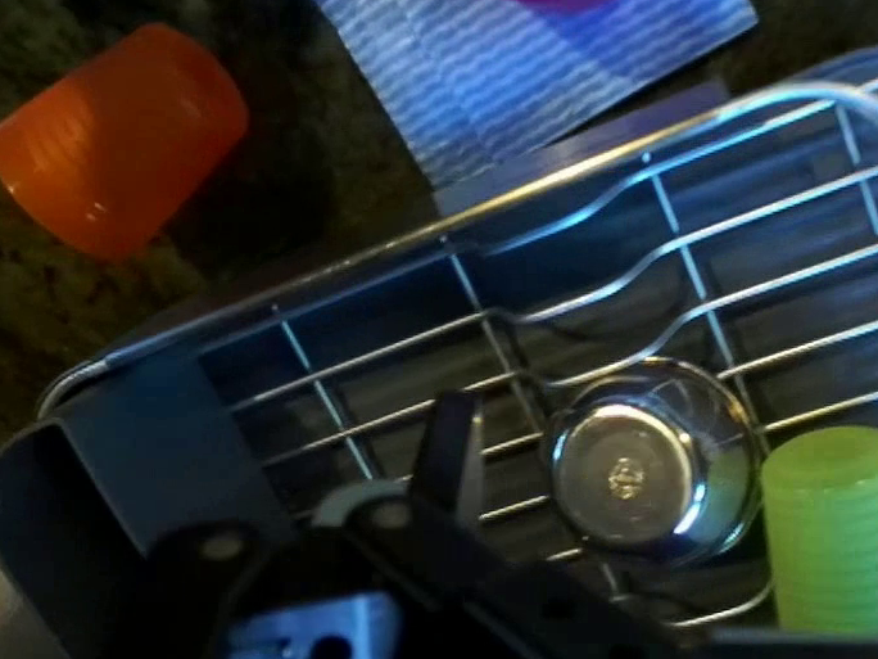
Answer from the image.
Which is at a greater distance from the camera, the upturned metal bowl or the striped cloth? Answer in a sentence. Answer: Ranking the upturned metal bowl and the striped cloth by depth, the farther comes out as the striped cloth.
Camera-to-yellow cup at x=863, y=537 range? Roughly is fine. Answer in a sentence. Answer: Looking through the camera, the yellow cup at x=863, y=537 is about 14 inches away.
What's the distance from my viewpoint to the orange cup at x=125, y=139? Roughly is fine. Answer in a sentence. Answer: From where the picture was taken, the orange cup at x=125, y=139 is about 15 inches away.
